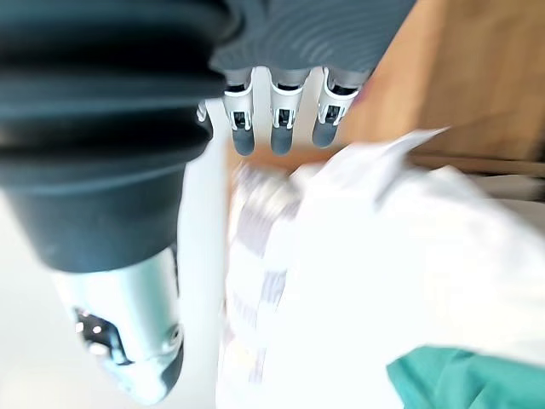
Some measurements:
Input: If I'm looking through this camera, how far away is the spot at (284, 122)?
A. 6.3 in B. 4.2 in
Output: A
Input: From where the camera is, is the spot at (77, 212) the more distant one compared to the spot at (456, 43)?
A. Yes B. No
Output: B
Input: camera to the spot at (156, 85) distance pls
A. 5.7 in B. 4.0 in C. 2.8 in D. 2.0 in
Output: D
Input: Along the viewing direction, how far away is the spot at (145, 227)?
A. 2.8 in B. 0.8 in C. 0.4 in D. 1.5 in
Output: A
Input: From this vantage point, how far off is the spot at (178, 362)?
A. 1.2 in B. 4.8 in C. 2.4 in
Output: B
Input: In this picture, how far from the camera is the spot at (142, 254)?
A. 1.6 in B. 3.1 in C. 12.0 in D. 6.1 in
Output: B
